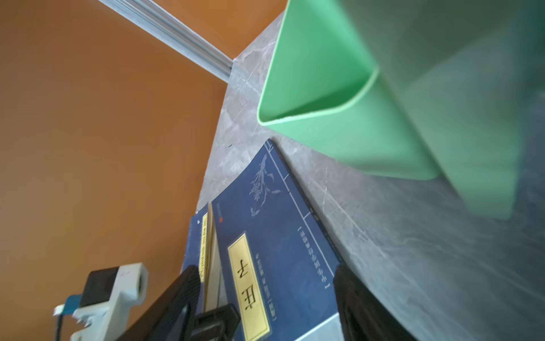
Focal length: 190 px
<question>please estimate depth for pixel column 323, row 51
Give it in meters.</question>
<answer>~0.124 m.</answer>
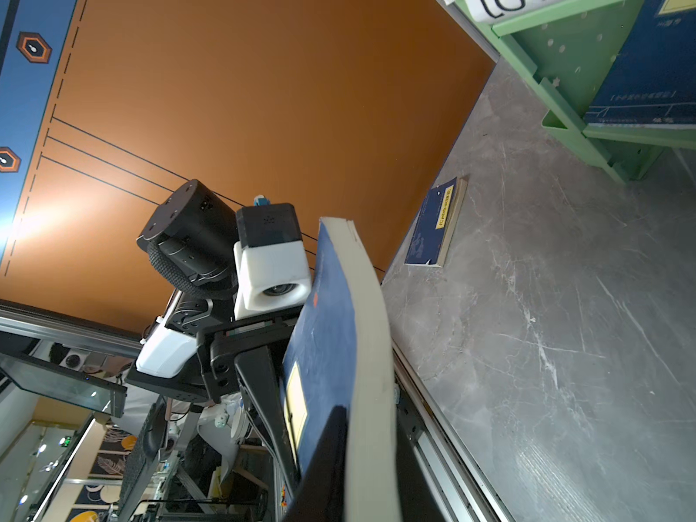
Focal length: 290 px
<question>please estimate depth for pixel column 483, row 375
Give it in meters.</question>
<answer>~0.436 m.</answer>
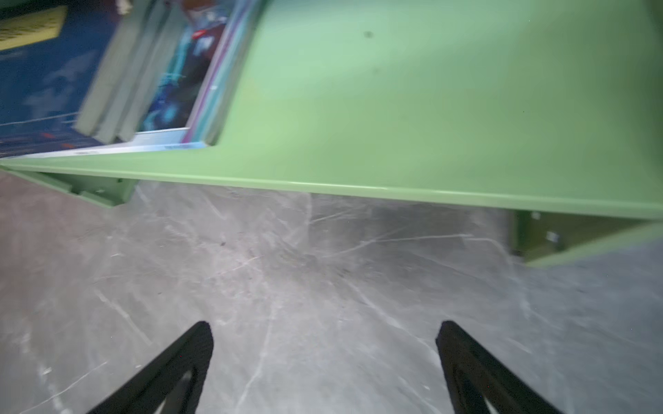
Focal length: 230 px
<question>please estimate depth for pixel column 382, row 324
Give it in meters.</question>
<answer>~0.203 m.</answer>
